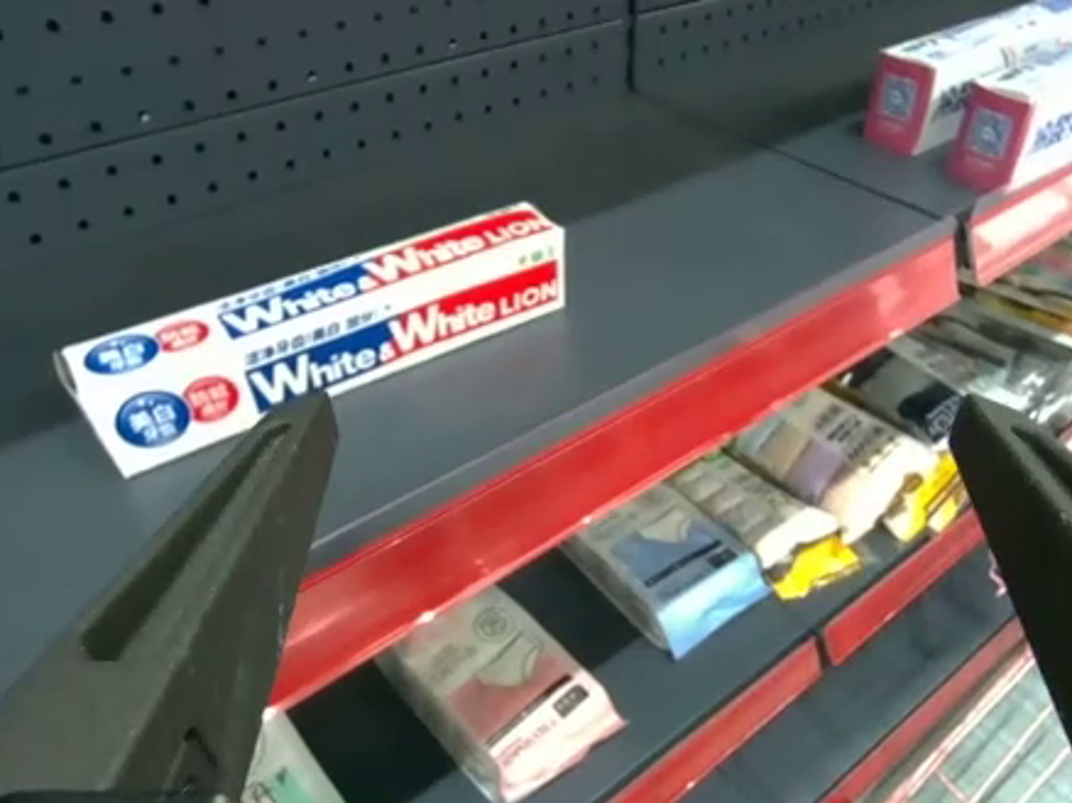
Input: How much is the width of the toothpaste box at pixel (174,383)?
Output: 0.050 m.
